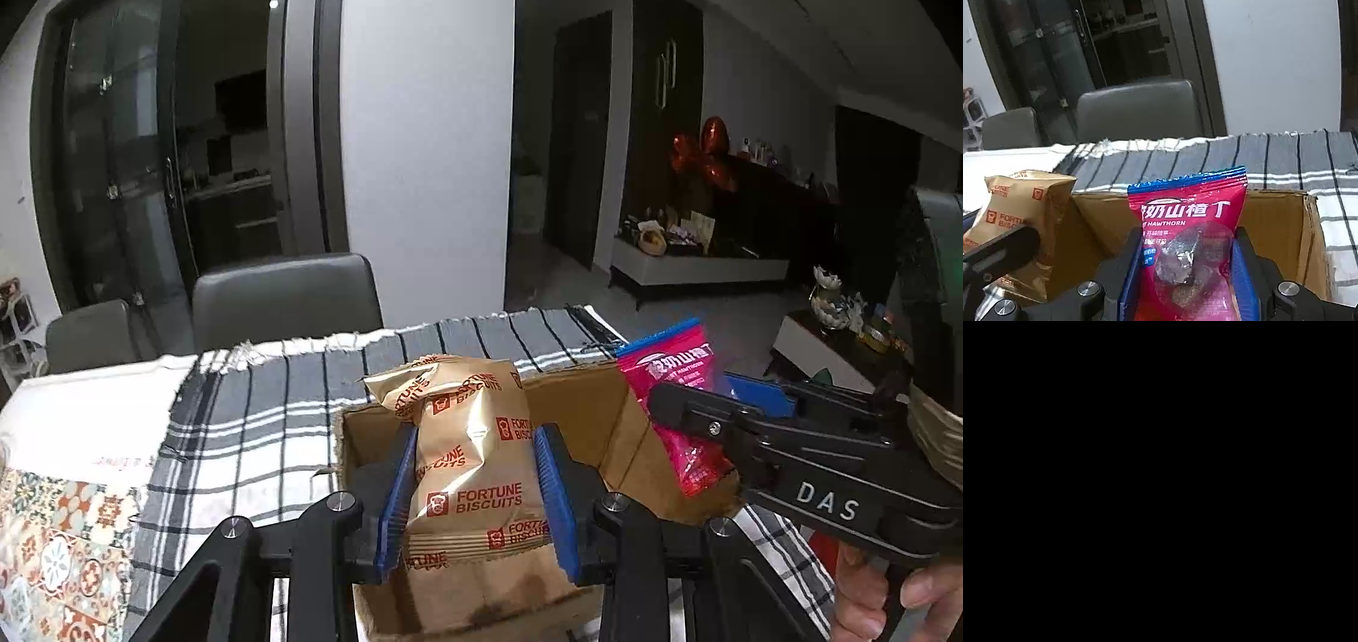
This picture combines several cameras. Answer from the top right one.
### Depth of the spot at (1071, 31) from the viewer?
152.4 centimeters

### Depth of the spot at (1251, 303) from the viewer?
7.5 centimeters

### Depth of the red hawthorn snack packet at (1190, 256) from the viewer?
10.0 centimeters

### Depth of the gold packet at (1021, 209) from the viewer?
14.0 centimeters

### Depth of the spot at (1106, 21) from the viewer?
350.8 centimeters

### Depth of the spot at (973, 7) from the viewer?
148.4 centimeters

